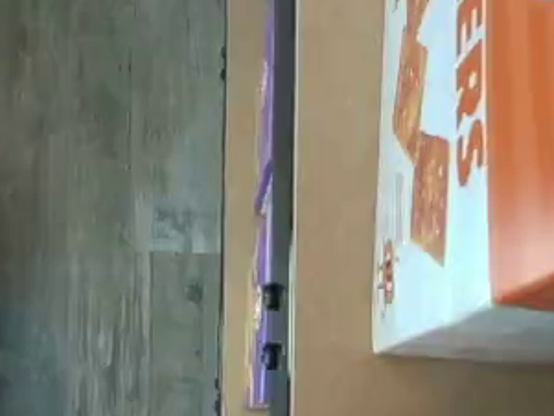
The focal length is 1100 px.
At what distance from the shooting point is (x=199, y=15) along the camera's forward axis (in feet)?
3.55

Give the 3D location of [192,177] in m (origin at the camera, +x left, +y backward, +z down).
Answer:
(0.079, -1.053, -0.028)

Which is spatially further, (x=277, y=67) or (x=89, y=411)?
(x=89, y=411)

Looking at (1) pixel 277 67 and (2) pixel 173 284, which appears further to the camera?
(2) pixel 173 284

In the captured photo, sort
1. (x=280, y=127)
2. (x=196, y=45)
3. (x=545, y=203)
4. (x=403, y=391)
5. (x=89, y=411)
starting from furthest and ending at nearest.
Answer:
(x=196, y=45)
(x=89, y=411)
(x=280, y=127)
(x=403, y=391)
(x=545, y=203)

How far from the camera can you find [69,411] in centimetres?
100.1

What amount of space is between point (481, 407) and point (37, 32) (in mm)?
829

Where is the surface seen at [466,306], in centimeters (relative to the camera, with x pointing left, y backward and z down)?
(-3.7, -21.1, 1.9)

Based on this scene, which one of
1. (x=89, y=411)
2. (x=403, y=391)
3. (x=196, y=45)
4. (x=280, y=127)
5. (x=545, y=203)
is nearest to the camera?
(x=545, y=203)

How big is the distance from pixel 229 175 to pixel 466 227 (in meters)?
0.79

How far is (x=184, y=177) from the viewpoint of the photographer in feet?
3.45

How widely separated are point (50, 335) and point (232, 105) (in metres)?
0.26

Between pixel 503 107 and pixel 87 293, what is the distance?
86.6cm

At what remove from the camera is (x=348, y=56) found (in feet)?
1.10

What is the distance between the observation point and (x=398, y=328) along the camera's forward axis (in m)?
0.28

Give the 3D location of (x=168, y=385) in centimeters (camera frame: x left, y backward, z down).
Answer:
(9.9, -101.4, 16.2)

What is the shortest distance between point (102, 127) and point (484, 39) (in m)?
0.88

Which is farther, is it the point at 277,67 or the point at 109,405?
the point at 109,405

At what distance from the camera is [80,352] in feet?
3.32

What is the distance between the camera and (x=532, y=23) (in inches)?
6.84

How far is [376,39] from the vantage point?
33.7 cm

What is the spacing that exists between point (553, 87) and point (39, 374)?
89.5 centimetres

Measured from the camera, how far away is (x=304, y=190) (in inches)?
12.89
